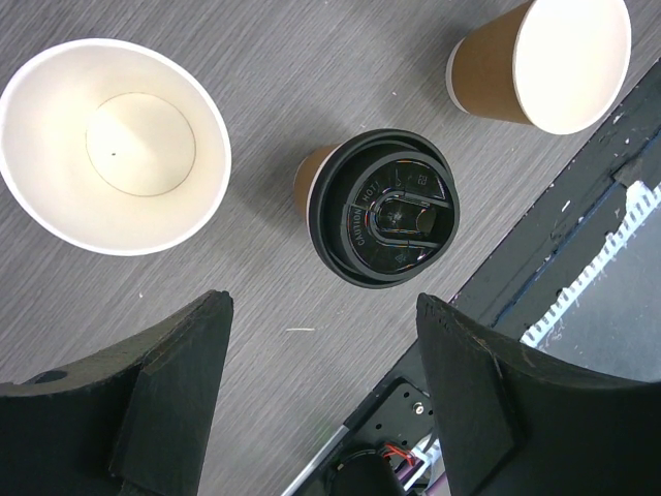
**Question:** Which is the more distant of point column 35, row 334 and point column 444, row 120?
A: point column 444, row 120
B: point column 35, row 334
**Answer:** A

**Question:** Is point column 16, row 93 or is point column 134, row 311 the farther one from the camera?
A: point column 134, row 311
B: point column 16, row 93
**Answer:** A

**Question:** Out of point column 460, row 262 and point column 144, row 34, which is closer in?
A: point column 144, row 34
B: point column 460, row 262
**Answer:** A

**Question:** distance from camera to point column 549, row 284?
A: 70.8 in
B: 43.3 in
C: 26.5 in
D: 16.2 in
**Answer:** D

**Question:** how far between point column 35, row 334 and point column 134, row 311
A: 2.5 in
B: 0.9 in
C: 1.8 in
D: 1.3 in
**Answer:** A

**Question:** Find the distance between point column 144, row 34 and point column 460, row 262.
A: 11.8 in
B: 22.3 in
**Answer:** A

